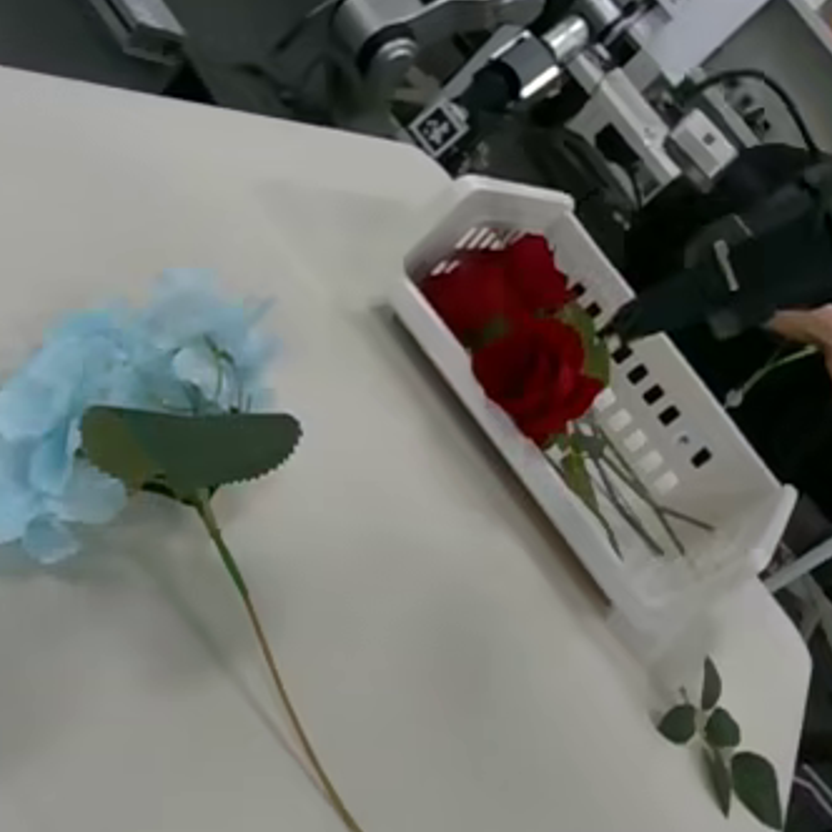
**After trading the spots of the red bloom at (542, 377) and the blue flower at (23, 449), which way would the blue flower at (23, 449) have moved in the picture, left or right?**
right

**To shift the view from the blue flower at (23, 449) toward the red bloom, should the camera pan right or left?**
right

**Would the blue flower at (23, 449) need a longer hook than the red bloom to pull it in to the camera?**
no

